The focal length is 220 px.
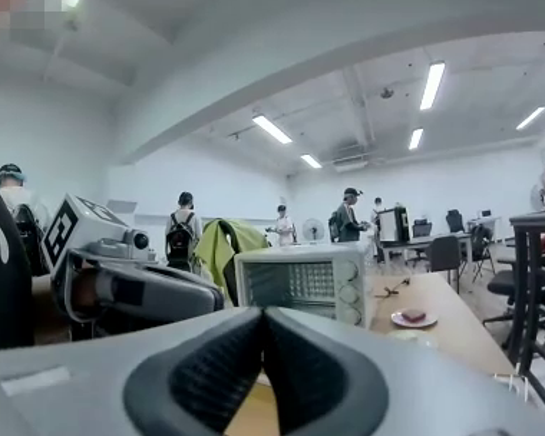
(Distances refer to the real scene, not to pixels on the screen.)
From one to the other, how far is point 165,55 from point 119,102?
1.145 m

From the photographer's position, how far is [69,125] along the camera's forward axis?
6.455 feet

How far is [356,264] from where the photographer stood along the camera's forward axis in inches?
21.64

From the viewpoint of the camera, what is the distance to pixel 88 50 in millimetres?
1668

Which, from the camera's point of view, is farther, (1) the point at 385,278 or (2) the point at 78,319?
(1) the point at 385,278

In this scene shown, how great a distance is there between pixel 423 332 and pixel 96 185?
3.369 meters

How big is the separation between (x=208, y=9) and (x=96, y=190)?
2569mm

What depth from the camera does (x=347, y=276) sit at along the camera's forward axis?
0.555 metres

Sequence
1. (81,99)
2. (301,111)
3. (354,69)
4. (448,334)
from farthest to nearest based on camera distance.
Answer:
(301,111) → (354,69) → (81,99) → (448,334)

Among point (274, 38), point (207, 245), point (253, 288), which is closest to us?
point (253, 288)

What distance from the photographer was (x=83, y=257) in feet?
0.437

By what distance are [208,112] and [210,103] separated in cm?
12.6

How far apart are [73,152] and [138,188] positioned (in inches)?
40.42

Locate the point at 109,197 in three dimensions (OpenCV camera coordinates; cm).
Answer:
(-213.9, -24.8, 242.0)

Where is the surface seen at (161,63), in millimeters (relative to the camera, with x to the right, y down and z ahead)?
(-1320, -1824, 2028)

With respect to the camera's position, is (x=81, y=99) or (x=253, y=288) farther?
(x=81, y=99)

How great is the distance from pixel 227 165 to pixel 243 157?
67.0cm

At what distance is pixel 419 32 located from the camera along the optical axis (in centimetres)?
93.9

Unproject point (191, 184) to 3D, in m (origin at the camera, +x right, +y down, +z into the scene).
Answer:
(-1.463, -0.600, 3.715)

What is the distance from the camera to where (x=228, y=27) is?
1.539 m

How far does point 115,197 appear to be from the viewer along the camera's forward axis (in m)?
2.482

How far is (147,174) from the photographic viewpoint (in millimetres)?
2972

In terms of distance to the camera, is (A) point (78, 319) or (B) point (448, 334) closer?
(A) point (78, 319)
